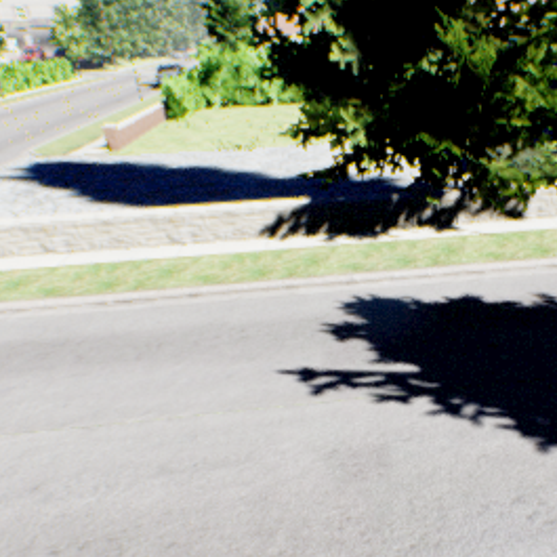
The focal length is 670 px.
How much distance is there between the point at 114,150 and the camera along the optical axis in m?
29.6

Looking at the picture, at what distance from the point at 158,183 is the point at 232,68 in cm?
2177

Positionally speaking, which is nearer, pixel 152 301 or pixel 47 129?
pixel 152 301

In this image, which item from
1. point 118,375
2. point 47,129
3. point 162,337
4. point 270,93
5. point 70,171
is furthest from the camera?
point 270,93

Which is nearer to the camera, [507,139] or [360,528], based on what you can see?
[360,528]

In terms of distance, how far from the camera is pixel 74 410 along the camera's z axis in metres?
8.95

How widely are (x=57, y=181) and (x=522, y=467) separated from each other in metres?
20.7

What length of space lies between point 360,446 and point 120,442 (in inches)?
108

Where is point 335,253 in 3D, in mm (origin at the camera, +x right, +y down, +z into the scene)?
(1219, -435, 13780)

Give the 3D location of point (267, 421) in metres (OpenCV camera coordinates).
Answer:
(-0.09, 1.71, 8.00)

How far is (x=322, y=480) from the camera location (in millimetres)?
6684

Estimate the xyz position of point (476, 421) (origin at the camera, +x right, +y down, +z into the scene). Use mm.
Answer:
(2253, 1622, 7291)

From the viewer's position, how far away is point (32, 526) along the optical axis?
6.75 metres

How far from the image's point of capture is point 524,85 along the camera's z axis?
12318 mm

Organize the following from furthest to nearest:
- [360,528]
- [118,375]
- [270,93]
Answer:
[270,93] > [118,375] > [360,528]

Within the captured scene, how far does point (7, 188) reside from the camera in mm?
23658

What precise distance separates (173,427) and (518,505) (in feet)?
13.7

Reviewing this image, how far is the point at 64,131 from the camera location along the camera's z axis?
37.7 metres

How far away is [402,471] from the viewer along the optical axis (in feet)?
21.6

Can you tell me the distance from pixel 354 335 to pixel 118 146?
70.2 ft

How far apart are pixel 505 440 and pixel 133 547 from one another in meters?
3.85

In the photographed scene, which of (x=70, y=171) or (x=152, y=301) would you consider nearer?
(x=152, y=301)

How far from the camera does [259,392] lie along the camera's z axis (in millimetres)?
8741
